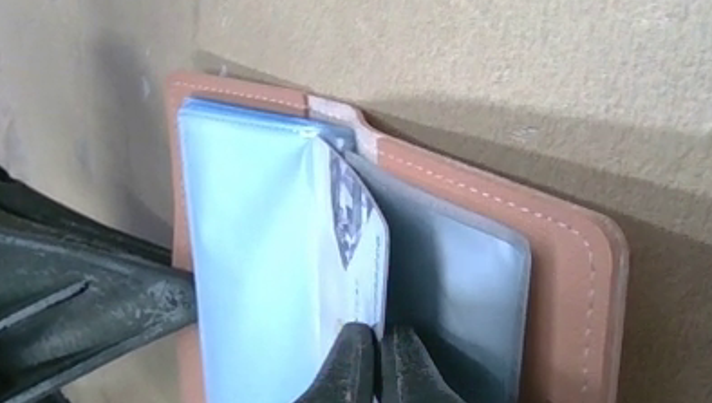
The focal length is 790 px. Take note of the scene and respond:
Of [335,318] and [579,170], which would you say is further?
[335,318]

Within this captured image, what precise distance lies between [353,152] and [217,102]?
2.08 inches

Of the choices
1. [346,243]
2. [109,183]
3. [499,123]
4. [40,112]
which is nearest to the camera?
[499,123]

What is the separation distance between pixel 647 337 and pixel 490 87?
4.9 centimetres

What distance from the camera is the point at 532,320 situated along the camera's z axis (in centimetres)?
13.2

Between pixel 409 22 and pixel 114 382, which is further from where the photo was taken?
pixel 114 382

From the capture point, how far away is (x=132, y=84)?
0.268m

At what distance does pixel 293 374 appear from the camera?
200mm

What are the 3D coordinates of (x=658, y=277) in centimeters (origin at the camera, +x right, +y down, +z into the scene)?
(4.6, 1.1, 11.6)

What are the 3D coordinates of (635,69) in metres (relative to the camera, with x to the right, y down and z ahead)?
(0.040, -0.019, 0.113)

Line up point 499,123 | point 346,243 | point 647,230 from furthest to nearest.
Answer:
1. point 346,243
2. point 499,123
3. point 647,230

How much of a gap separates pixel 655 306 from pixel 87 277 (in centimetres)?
16.4

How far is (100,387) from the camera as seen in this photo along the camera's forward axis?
0.402m

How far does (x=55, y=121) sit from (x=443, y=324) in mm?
259

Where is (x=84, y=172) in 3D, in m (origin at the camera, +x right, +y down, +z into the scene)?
(-0.113, -0.012, 0.333)

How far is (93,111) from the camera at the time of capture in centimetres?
30.6

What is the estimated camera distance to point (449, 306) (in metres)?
0.145

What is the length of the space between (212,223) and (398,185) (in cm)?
6.8

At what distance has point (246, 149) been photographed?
0.190 meters

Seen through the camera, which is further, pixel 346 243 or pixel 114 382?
pixel 114 382

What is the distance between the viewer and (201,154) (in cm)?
20.1

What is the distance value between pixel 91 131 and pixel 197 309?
0.403ft

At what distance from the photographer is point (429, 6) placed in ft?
0.476
